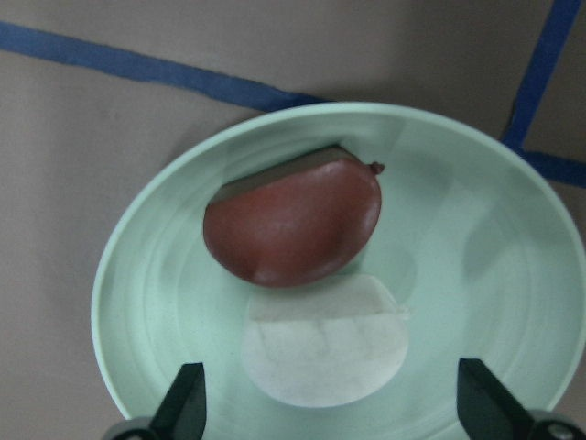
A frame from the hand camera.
Measured sideways from the fingers, the position of the reddish-brown oblong bun at pixel (286, 225) is 1.5 cm to the left.
From the wrist cam's viewpoint, getting the tool on the reddish-brown oblong bun at pixel (286, 225) means going up.
